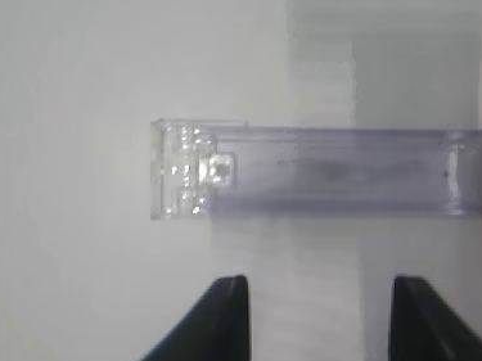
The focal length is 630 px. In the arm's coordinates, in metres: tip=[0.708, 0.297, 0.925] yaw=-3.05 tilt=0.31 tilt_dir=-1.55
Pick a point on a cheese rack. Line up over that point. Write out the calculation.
Cheese rack: pixel (328, 168)
Where the gripper would land: (307, 205)
Error right in the image ≈ 0.008 m
Error up in the image ≈ 0.015 m
Image right, in the arm's axes = (cos(yaw), sin(yaw)) = (cos(-3.05), sin(-3.05)) = (-0.996, -0.091)
Image up, in the arm's axes = (-sin(yaw), cos(yaw)) = (0.091, -0.996)
Move = error right × image right + error up × image up = 0.008 × (-0.996, -0.091) + 0.015 × (0.091, -0.996) = (-0.007, -0.016) m
Target = tip + move = (0.708, 0.297) + (-0.007, -0.016) = (0.701, 0.281) m
Distance to move = √((-0.007)² + (-0.016)²) = 0.017 m
Lined up already (within 0.02 m)? 0.017 < 0.02, so yes
